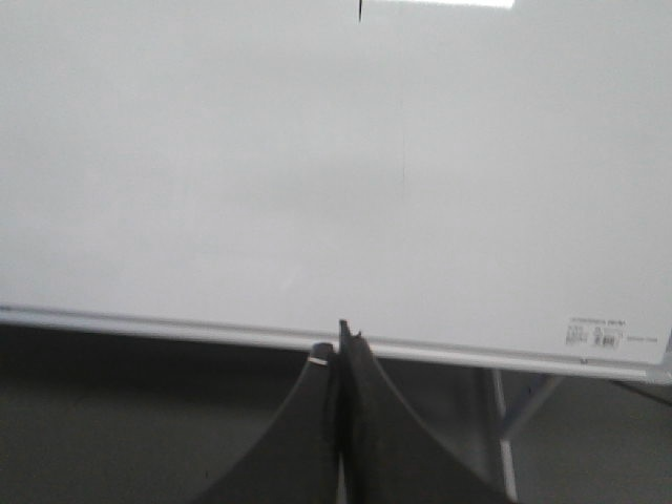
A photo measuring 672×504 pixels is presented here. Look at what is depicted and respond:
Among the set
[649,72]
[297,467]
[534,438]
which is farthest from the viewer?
[534,438]

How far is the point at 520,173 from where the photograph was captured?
40.3 centimetres

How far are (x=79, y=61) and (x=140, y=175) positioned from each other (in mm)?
94

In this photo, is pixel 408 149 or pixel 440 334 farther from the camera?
pixel 440 334

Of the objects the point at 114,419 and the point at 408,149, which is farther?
the point at 114,419

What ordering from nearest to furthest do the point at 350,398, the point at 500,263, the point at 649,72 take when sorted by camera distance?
the point at 350,398
the point at 649,72
the point at 500,263

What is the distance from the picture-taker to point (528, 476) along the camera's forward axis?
1.06 m

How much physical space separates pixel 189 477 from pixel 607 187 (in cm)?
96.7

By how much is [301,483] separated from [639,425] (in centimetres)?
132.0

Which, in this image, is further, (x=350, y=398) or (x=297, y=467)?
(x=350, y=398)

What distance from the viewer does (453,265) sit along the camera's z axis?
17.11 inches

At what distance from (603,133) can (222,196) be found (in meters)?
0.30

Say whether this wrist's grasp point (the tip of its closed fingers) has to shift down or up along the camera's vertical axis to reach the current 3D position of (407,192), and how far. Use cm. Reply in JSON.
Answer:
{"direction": "up", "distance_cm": 7.0}

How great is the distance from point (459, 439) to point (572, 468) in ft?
0.76

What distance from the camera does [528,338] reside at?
45.5 centimetres

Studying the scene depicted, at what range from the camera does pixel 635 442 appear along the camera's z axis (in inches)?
43.77

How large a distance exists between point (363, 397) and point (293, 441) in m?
0.02

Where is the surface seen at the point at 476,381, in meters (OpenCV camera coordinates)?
(0.329, 0.325, 1.192)

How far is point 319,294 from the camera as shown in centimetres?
45.3

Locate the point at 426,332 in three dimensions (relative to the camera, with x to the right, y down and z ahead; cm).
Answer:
(8.3, 8.2, 46.0)

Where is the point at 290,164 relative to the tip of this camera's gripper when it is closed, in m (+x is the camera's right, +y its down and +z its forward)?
(-0.037, -0.092, 0.295)

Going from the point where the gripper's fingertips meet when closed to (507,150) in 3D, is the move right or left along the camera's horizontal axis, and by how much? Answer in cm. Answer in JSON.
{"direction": "right", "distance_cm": 13.1}

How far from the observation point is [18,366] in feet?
3.89

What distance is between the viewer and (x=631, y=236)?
0.42m

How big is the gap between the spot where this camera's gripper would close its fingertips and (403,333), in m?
0.35

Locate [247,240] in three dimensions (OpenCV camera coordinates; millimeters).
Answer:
(-73, 1, 438)

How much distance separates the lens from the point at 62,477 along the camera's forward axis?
1.04 metres
